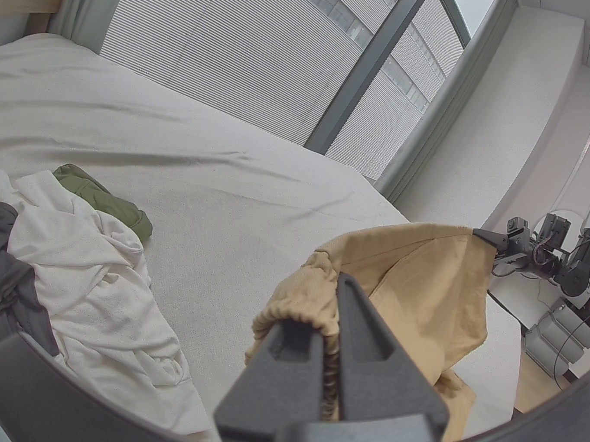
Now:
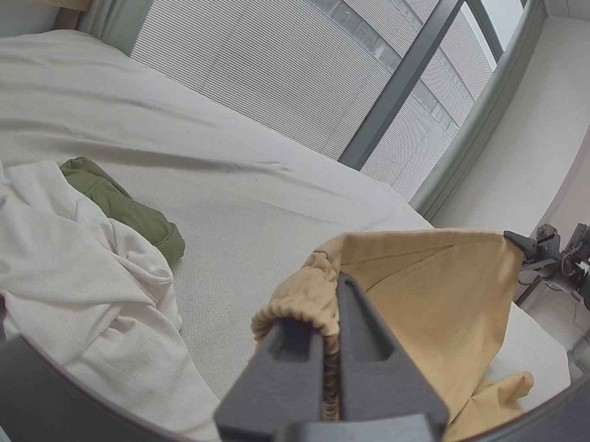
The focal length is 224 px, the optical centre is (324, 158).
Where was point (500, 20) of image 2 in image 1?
[468, 8]
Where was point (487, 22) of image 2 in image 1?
[455, 10]
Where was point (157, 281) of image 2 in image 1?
[132, 250]
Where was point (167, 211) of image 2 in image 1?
[138, 202]
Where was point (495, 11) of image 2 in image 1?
out of view
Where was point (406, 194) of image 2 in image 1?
[373, 176]
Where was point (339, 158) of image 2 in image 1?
[305, 142]
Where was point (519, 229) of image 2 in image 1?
[480, 209]
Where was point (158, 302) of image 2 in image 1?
[133, 265]
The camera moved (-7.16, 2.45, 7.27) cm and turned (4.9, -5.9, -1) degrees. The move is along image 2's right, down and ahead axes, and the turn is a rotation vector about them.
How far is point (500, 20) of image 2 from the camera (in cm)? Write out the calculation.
In image 1: (468, 8)
Lens distortion: too large to triangulate
Estimated depth ≈ 143.1 cm
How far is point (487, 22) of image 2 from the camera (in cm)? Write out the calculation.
In image 1: (455, 10)
Lens distortion: too large to triangulate
Estimated depth ≈ 141.1 cm
